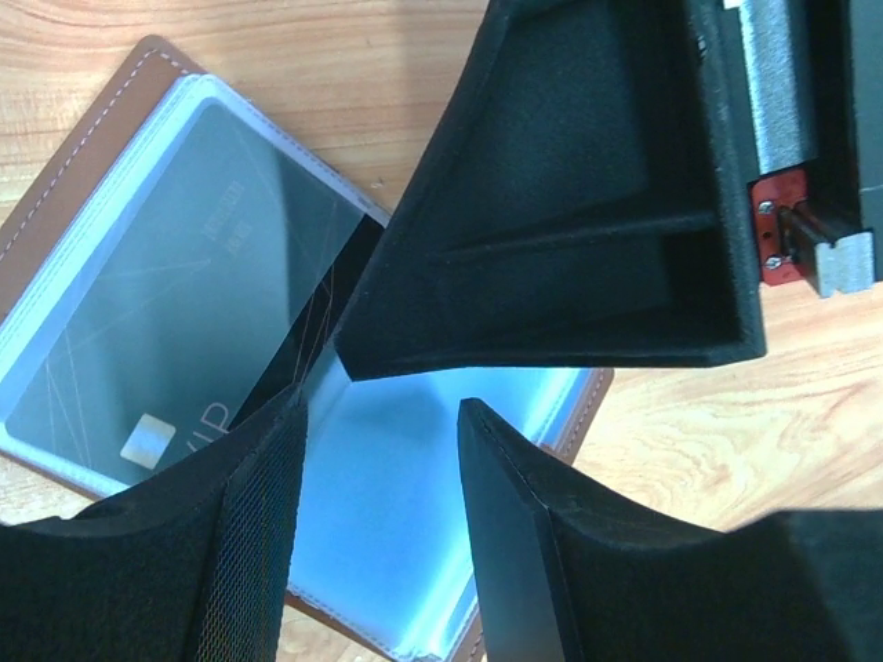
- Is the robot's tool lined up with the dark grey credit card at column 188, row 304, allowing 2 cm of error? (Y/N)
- N
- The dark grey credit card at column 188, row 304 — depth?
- Roughly 13.8 cm.
